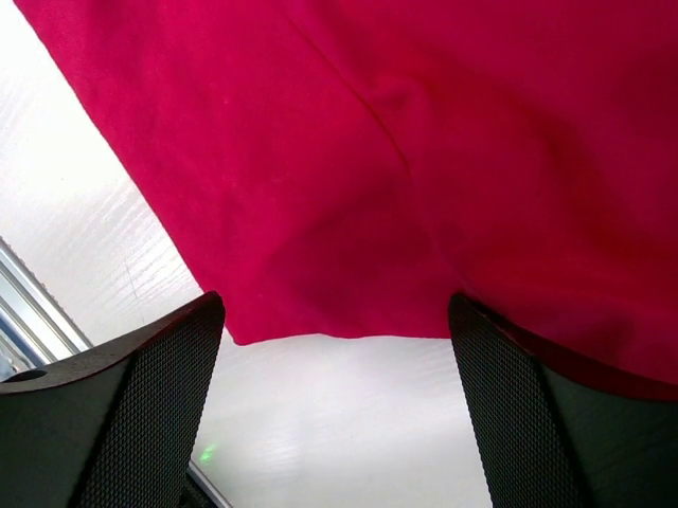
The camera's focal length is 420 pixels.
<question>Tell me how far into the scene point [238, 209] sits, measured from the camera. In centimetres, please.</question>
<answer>16.0 cm</answer>
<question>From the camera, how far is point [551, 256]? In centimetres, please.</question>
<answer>12.5 cm</answer>
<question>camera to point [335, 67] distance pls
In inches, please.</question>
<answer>4.9 in</answer>
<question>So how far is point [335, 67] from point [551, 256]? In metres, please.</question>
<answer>0.087 m</answer>
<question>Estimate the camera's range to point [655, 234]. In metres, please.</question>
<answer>0.116 m</answer>
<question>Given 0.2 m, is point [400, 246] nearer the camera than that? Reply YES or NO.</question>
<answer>YES</answer>
